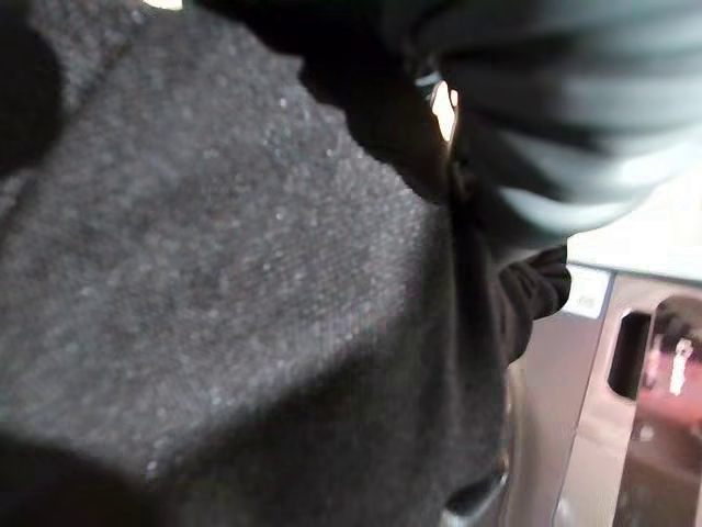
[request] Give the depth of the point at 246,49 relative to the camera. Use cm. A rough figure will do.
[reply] 7 centimeters.
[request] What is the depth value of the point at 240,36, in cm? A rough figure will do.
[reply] 7 centimeters.
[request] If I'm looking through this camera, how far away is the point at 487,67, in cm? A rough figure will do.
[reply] 6 centimeters.
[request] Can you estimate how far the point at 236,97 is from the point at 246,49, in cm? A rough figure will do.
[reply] 1 centimeter.
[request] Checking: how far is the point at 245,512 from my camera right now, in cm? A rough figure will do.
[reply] 6 centimeters.
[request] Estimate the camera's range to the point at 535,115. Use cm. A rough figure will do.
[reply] 6 centimeters.
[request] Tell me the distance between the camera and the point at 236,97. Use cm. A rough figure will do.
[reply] 7 centimeters.
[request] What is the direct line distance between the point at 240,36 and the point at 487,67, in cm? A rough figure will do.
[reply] 5 centimeters.
